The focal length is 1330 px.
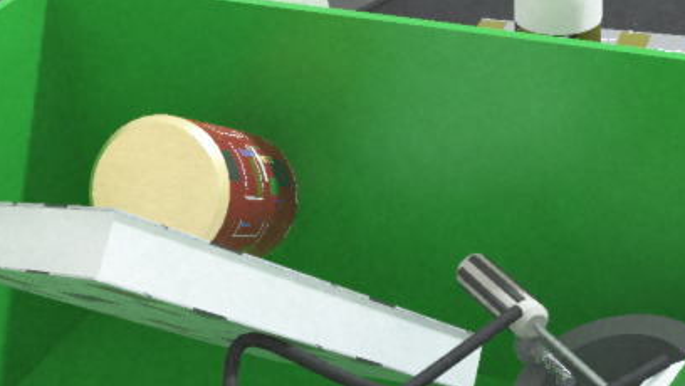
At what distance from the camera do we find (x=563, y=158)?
67.1 centimetres

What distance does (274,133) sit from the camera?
74.3 cm

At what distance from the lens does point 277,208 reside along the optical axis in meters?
0.706

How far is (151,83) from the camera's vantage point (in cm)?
76.2

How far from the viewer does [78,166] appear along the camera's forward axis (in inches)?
31.90

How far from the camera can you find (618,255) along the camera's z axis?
2.252ft

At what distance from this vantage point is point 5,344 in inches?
30.48

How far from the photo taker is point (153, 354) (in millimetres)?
807

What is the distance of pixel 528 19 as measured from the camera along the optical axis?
89.8 cm
